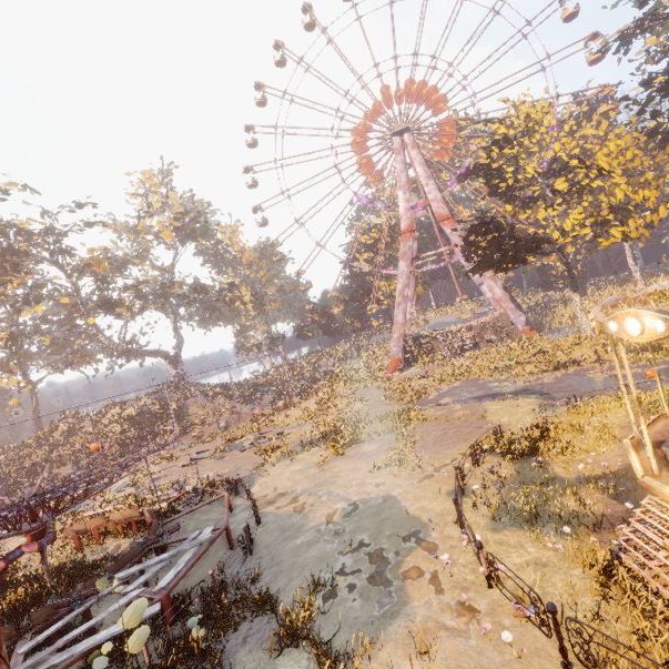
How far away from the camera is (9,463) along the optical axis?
122 ft

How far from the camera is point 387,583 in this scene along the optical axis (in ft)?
28.9

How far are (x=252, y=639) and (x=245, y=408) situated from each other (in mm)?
35479

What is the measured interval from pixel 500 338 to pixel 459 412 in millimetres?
22968

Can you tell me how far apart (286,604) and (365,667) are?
2.89 meters

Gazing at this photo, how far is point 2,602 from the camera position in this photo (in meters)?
12.0

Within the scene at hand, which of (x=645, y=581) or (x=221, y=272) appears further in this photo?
(x=221, y=272)

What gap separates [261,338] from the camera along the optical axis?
248 ft

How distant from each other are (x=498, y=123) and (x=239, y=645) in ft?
101

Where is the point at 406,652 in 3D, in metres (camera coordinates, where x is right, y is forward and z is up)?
(1.34, 6.65, -5.89)

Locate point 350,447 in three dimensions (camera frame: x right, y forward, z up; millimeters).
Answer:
(856, 19254, -6090)

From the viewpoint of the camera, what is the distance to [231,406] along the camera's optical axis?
42562 millimetres

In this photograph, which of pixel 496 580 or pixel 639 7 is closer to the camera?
pixel 496 580

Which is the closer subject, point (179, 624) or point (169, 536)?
point (179, 624)

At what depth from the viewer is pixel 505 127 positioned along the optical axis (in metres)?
25.0

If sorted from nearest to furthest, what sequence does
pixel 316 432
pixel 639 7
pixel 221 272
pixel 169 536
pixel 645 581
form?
pixel 645 581 < pixel 169 536 < pixel 316 432 < pixel 639 7 < pixel 221 272

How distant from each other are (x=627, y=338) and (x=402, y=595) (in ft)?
24.5

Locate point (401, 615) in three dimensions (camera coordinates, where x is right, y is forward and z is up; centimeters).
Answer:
(145, 778, -608)

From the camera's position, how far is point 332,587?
920 cm

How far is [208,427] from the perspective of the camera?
39094mm

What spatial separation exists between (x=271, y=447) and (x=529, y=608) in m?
18.9

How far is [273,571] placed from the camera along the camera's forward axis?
416 inches

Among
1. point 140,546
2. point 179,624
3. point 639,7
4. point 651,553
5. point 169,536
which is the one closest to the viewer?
point 651,553
